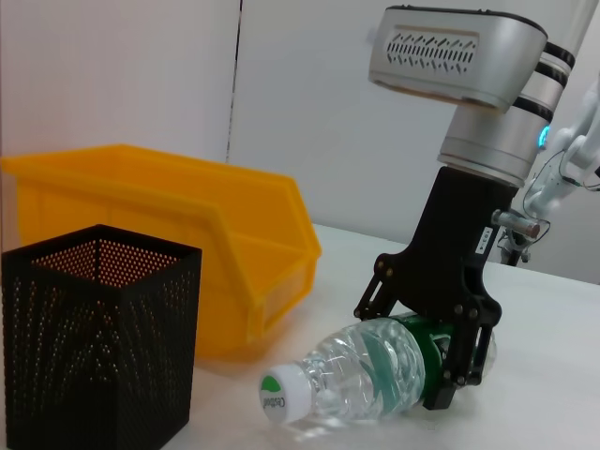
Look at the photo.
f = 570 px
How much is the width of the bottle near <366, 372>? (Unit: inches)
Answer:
~2in
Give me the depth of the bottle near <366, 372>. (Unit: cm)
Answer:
~35cm
